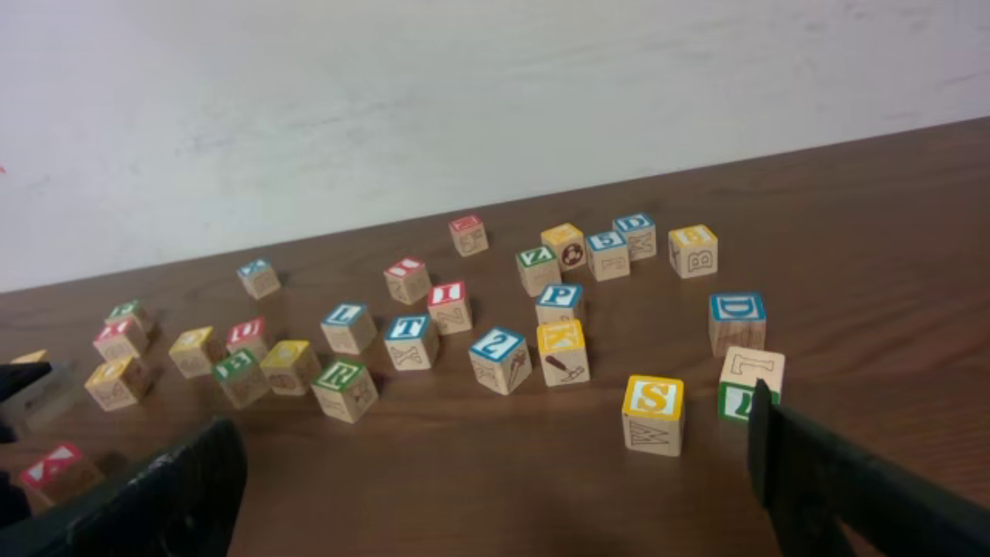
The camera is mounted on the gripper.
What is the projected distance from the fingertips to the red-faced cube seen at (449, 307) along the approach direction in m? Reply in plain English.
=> About 0.284 metres along the axis.
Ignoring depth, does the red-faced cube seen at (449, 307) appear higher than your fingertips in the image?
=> Yes.
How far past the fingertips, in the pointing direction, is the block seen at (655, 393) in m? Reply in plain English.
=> Estimated 0.155 metres.
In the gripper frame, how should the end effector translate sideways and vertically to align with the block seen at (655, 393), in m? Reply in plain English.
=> To line the gripper up with the block seen at (655, 393) in its own frame, it should move 0.090 metres to the right and 0.103 metres down.
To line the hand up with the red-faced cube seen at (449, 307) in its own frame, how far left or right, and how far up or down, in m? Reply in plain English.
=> The in-plane displacement from the gripper axis to the red-faced cube seen at (449, 307) amounts to 0.035 metres to the left and 0.118 metres down.
